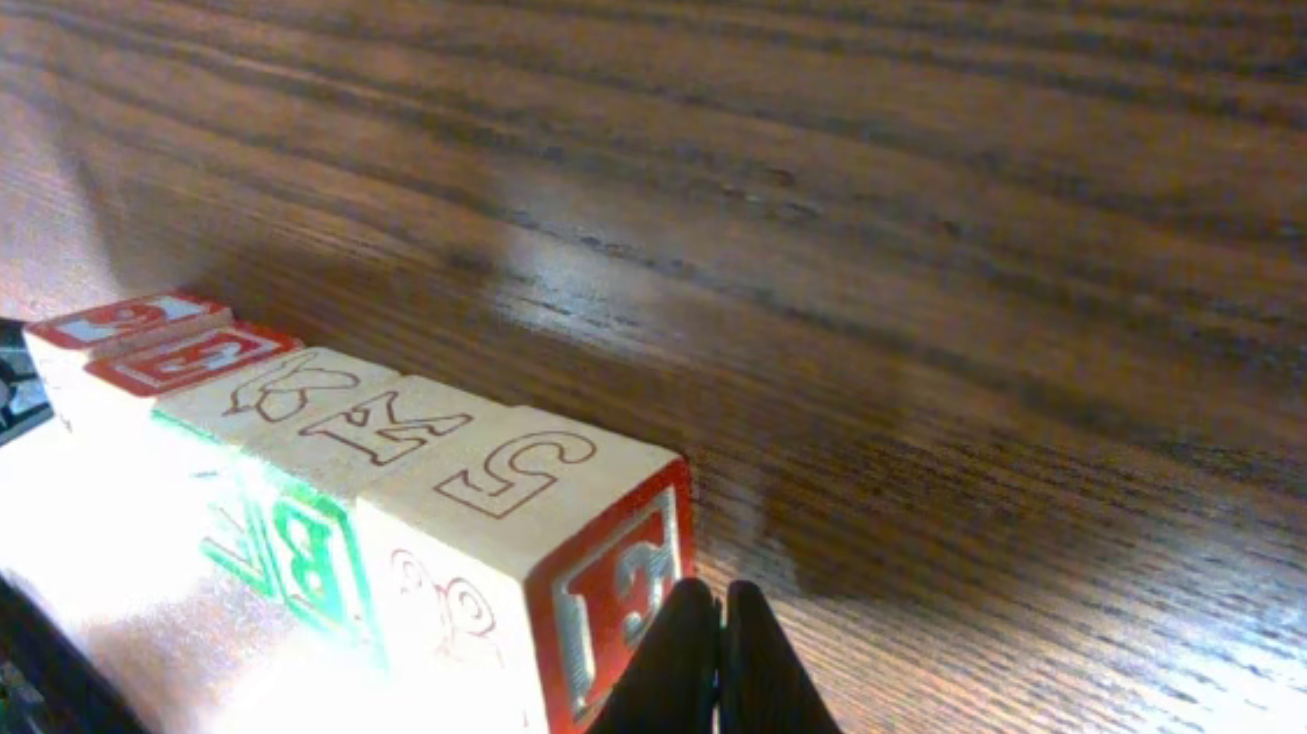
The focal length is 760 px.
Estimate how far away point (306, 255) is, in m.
0.14
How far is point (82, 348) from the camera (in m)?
0.14
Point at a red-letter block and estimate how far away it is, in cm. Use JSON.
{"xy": [525, 541], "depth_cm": 8.5}
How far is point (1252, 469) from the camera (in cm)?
6.4
